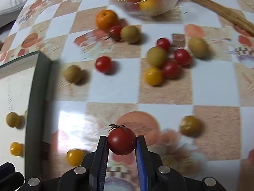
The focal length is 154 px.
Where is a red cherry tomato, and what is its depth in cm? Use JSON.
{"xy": [122, 140], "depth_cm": 11.1}
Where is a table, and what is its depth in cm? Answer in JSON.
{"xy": [164, 94], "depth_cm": 17.6}
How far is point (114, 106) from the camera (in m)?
0.187
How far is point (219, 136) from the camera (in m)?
0.146
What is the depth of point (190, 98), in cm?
16.8
